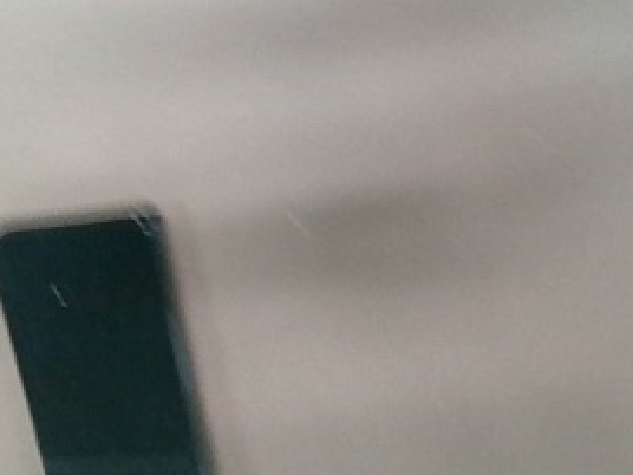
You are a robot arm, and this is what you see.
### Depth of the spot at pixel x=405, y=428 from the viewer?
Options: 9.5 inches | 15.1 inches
15.1 inches

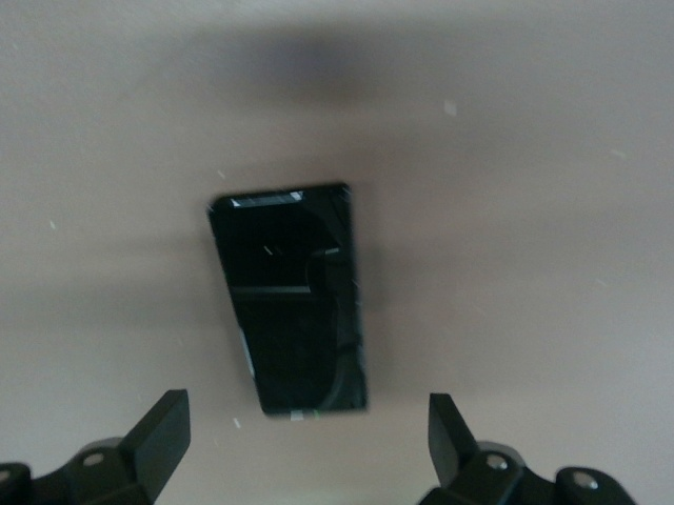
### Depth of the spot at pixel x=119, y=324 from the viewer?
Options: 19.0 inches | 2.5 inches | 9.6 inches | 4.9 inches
9.6 inches

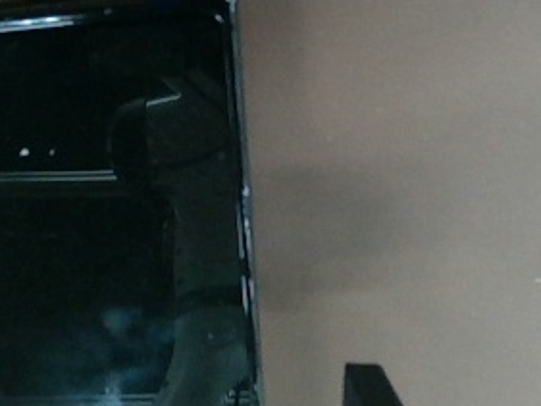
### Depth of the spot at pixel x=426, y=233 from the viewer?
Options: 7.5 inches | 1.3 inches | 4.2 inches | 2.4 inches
7.5 inches

